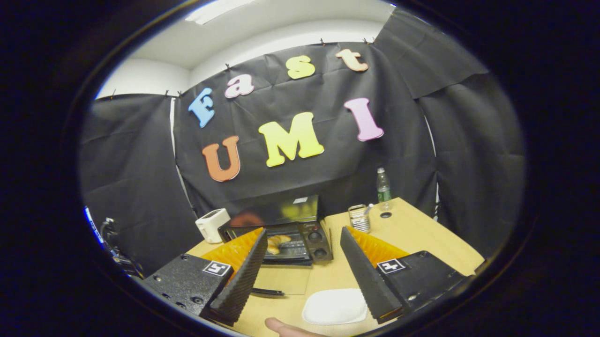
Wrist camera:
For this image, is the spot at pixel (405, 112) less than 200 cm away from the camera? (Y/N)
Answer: Y
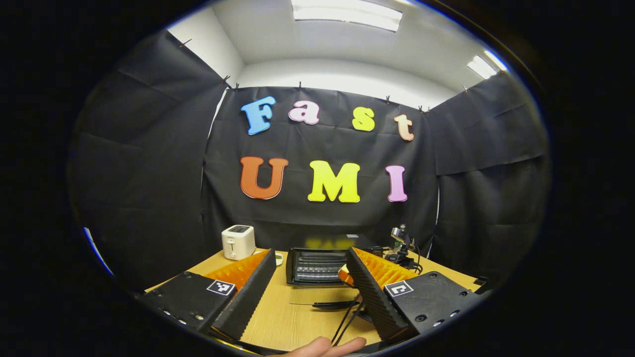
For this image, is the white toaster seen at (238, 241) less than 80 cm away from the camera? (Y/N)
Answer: Y
